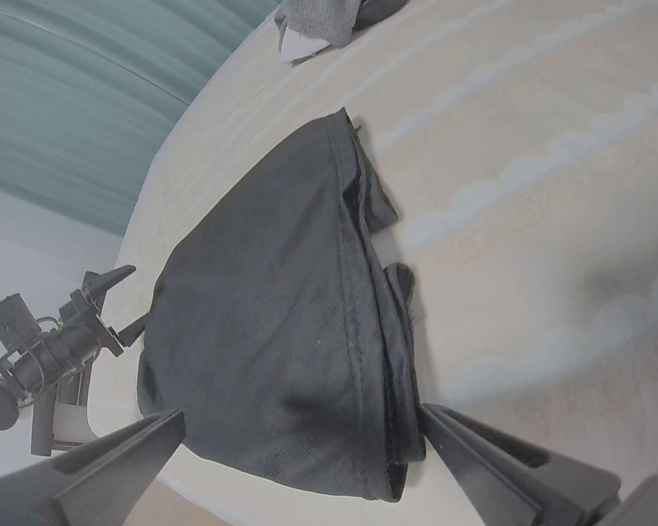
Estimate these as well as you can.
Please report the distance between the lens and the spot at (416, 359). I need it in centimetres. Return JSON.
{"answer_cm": 10.6}

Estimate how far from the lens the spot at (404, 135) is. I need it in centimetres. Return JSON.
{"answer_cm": 15.7}

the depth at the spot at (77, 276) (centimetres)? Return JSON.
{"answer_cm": 164.1}

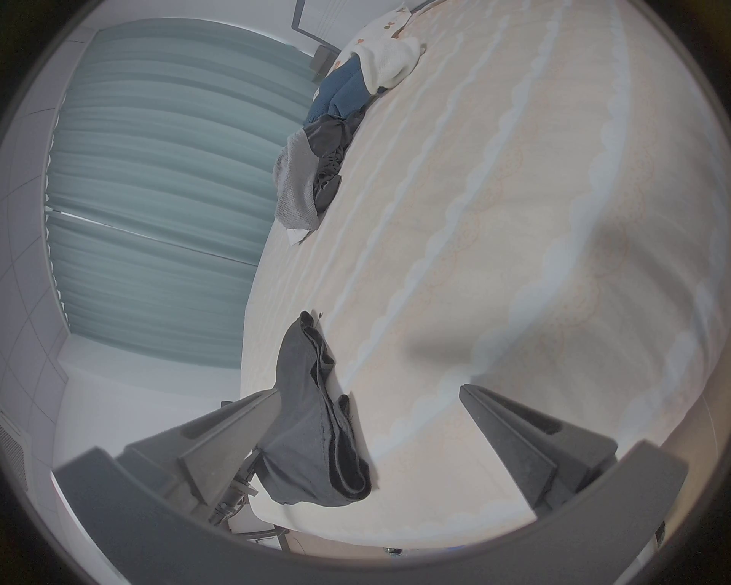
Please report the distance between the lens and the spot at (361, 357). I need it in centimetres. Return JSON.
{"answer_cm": 17.9}

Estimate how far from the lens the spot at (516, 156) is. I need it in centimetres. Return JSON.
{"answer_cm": 9.2}

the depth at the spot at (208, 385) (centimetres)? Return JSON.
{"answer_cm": 190.4}

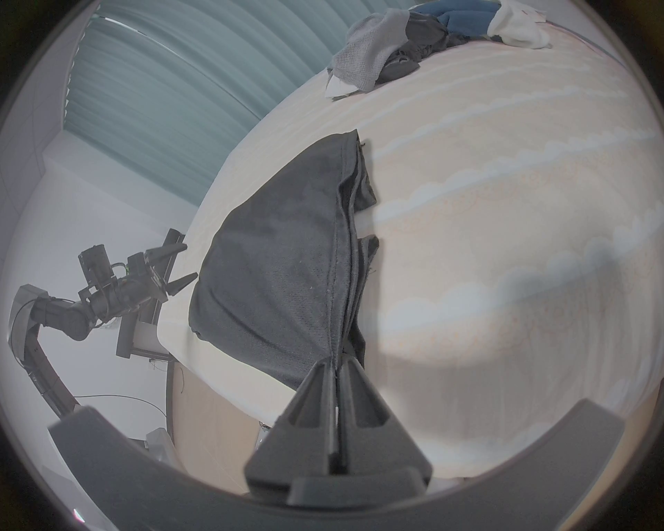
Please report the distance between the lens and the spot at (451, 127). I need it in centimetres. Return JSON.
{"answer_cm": 11.4}

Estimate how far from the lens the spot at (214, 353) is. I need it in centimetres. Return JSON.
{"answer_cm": 20.4}

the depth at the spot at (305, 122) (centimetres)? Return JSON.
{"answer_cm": 32.3}

